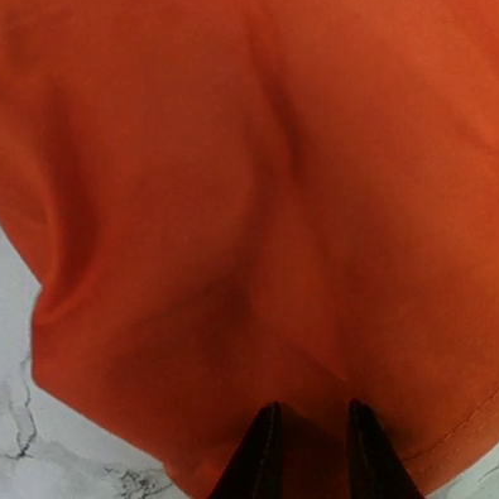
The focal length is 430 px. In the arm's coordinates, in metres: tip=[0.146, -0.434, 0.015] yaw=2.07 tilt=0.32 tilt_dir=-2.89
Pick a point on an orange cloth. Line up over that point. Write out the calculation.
Orange cloth: pixel (312, 152)
Going straight down, the gripper lands at: (315, 426)
Error right in the image ≈ 0.001 m
Error up in the image ≈ 0.064 m
Image right, in the arm's axes = (cos(yaw), sin(yaw)) = (cos(2.07), sin(2.07)) = (-0.479, 0.878)
Image up, in the arm's axes = (-sin(yaw), cos(yaw)) = (-0.878, -0.479)
Move = error right × image right + error up × image up = 0.001 × (-0.479, 0.878) + 0.064 × (-0.878, -0.479) = (-0.057, -0.030) m
New position = tip + move = (0.146, -0.434) + (-0.057, -0.030) = (0.089, -0.464) m
Distance to move = √((-0.057)² + (-0.030)²) = 0.064 m
Lined up before the move (within 0.02 m)? 0.064 ≥ 0.02, so no
